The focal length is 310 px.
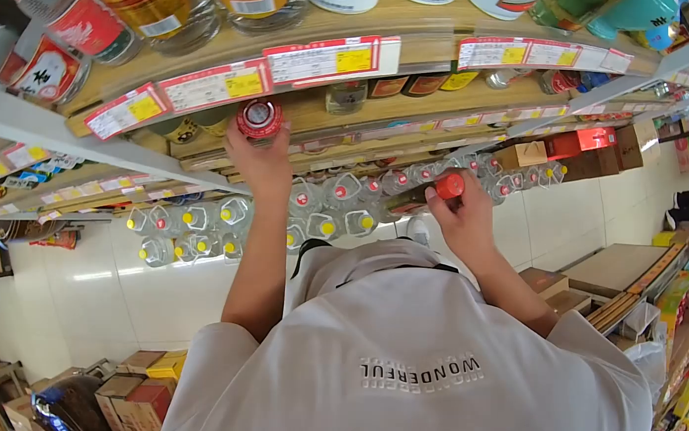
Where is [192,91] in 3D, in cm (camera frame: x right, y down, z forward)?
(-12.9, -10.3, 21.8)

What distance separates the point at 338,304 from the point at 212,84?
10.88 inches

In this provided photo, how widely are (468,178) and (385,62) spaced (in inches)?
7.79

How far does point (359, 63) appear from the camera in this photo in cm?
23.4

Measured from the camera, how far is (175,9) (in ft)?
0.48

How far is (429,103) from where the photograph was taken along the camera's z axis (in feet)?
1.73

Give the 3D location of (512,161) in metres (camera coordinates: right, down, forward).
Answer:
(0.798, -0.236, 1.260)

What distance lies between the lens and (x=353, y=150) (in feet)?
2.66

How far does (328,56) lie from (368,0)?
0.199 ft

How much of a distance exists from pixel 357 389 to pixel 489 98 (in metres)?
0.57

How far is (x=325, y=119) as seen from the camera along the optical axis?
51.9cm

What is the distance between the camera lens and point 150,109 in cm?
22.1

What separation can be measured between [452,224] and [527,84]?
17.22 inches

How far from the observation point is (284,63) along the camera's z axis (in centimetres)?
21.9

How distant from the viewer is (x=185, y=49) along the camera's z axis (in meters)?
0.20

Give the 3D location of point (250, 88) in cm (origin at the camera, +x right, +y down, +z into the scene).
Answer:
(-7.9, -10.6, 23.2)

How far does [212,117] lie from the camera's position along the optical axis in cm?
40.3
